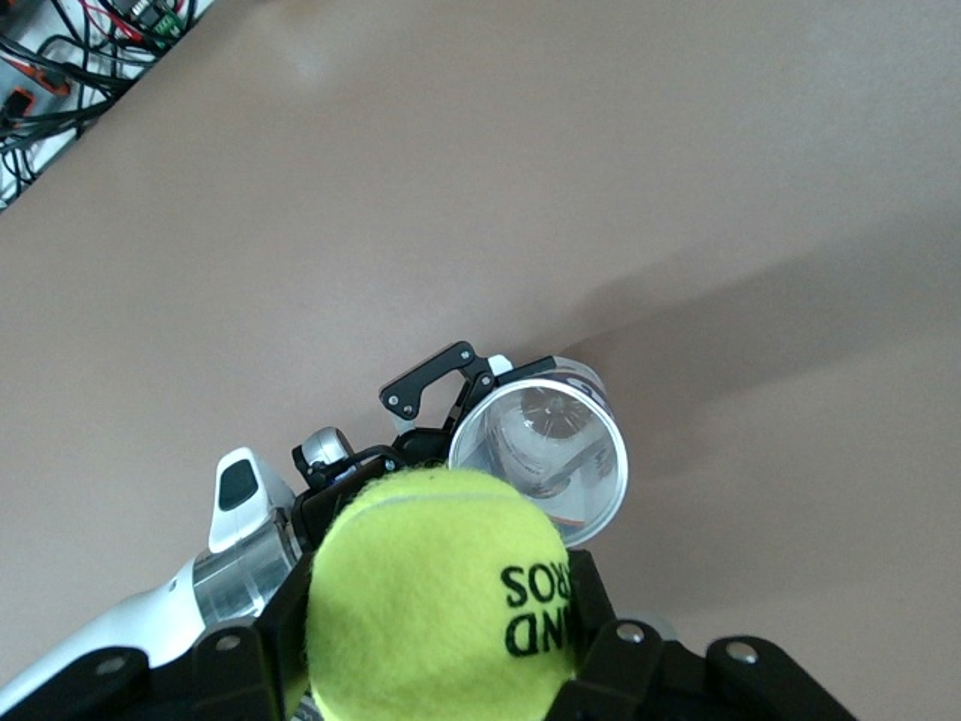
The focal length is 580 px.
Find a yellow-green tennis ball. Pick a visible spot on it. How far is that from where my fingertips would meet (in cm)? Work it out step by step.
Where the fingertips would meet: at (446, 574), depth ~ 16.4 cm
Yellow-green tennis ball: at (439, 607), depth ~ 11.6 cm
Forward = object depth - fingertip depth = 11.6 - 16.4 = -4.8 cm
Right of the fingertips ~ 0.2 cm
Down from the fingertips ~ -1.1 cm
Straight-line distance = sqrt(forward**2 + right**2 + down**2) = sqrt((-4.8)**2 + 0.2**2 + (-1.1)**2) = 4.9 cm
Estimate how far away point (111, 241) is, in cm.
59.5
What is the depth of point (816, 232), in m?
0.372
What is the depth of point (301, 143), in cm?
48.8
